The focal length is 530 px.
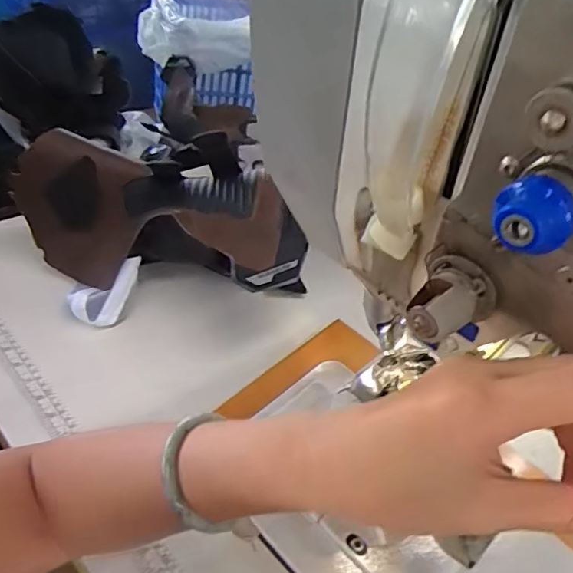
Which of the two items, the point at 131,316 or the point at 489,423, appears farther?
the point at 131,316

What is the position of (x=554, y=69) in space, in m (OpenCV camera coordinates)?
(0.076, -0.061, 0.150)

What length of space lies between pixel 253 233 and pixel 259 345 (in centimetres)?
13.6

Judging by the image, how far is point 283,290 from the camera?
702 millimetres

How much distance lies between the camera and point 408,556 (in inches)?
16.87

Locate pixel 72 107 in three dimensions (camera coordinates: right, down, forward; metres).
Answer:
(-0.399, -0.335, 0.986)

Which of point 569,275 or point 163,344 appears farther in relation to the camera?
point 163,344

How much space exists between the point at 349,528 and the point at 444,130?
35.4 centimetres

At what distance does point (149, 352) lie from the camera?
607 millimetres

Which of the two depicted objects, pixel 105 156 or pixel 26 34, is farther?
pixel 26 34

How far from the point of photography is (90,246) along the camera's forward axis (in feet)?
2.01

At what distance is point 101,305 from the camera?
1.906ft

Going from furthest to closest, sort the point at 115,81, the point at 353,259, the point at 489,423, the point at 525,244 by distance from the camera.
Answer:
1. the point at 115,81
2. the point at 353,259
3. the point at 489,423
4. the point at 525,244

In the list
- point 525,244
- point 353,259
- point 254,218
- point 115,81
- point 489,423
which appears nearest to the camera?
point 525,244

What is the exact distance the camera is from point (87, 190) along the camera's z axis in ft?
1.98

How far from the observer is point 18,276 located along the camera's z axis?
0.63 metres

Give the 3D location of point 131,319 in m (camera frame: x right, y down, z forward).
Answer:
(-0.179, 0.038, 0.613)

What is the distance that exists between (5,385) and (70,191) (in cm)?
22.2

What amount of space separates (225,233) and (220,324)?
11.4 centimetres

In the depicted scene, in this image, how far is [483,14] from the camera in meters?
0.17

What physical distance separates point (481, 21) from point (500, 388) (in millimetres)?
117

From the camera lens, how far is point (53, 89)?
0.94 meters

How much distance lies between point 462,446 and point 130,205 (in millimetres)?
511
